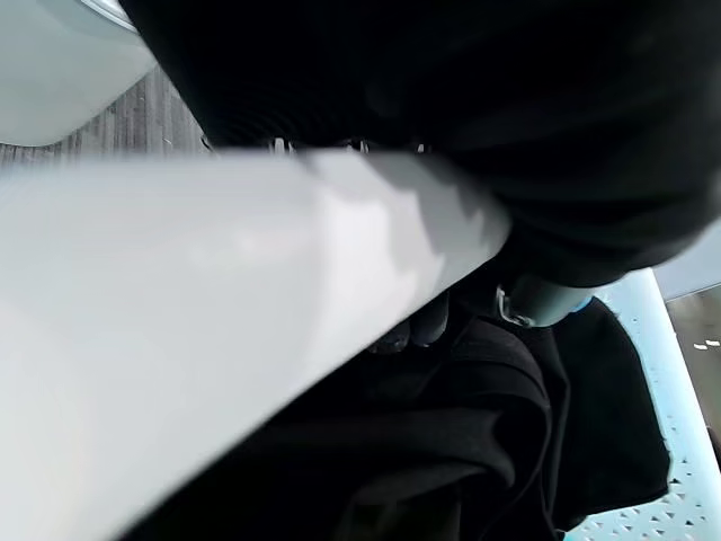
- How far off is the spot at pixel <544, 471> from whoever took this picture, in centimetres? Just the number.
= 13.7
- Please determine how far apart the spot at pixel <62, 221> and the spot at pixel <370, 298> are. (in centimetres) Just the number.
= 4.9
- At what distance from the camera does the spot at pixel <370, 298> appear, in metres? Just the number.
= 0.072
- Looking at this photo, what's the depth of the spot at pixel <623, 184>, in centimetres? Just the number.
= 6.0
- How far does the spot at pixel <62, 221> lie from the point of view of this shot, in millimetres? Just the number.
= 45
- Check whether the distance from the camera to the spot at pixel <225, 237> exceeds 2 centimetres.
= yes
